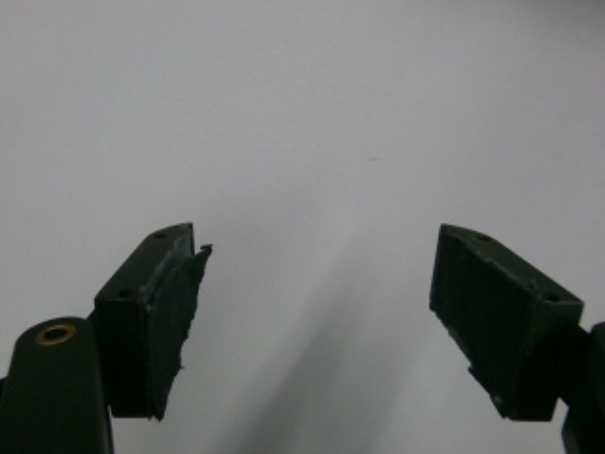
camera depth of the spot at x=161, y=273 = 0.079 meters
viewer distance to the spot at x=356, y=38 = 0.276 meters
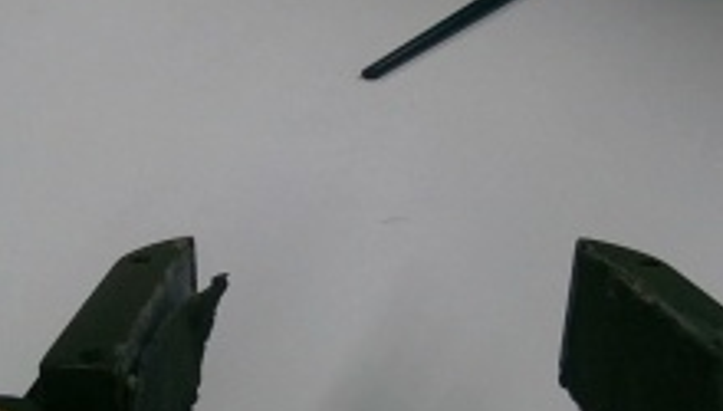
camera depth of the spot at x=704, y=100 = 0.280 meters
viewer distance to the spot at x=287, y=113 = 0.250 meters
